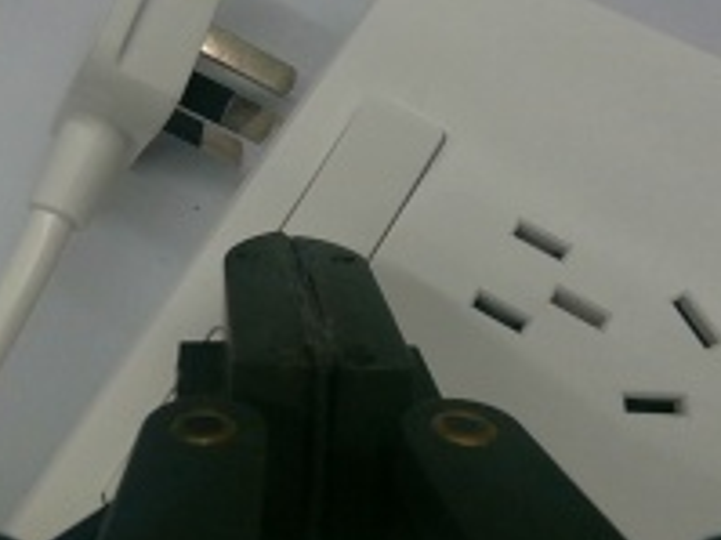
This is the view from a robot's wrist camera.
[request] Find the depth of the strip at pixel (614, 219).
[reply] 0.121 metres
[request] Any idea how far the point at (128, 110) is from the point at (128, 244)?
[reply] 0.031 metres
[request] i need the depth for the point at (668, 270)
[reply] 0.119 metres
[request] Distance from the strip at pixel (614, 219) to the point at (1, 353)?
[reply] 0.092 metres
